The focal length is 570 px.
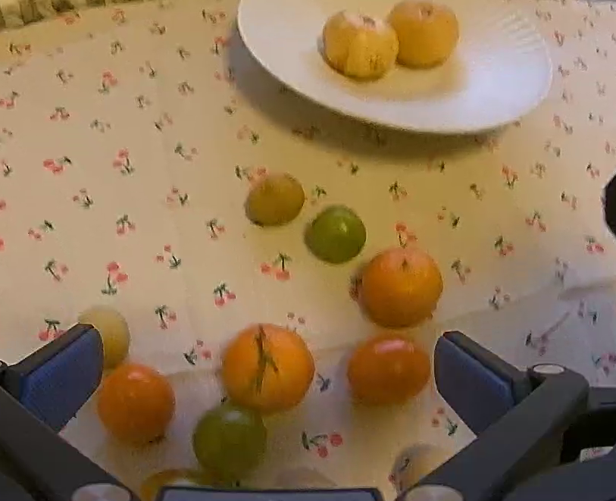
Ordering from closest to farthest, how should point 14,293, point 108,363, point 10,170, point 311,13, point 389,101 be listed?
1. point 108,363
2. point 14,293
3. point 10,170
4. point 389,101
5. point 311,13

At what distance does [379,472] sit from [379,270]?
0.301 ft

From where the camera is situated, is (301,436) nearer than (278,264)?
Yes

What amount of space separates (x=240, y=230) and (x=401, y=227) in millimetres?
88

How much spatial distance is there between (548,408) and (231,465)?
0.158 m

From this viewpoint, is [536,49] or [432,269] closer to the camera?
[432,269]

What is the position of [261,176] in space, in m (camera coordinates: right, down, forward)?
(-0.027, -0.042, 0.320)

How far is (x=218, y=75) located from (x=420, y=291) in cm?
21.0

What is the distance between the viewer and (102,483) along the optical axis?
0.064 meters

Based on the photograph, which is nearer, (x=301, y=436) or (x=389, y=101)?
(x=301, y=436)

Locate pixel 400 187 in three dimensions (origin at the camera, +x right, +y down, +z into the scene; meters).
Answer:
(0.054, -0.036, 0.324)

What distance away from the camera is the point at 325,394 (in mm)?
249

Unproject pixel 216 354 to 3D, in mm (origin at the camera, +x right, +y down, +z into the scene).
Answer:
(-42, 48, 255)

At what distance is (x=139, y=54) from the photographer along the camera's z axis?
0.370 metres

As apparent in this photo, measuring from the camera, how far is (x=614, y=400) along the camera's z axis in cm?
8.5

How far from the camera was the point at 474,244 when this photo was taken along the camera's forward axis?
0.304 m

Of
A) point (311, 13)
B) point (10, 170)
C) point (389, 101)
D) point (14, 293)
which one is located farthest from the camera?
point (311, 13)

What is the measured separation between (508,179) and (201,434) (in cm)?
23.6

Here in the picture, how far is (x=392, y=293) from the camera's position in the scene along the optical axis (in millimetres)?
257

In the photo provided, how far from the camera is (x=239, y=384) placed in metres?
0.225

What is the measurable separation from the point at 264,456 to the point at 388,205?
0.508ft

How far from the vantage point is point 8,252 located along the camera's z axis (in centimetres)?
27.3

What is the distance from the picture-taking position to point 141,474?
8.59 inches
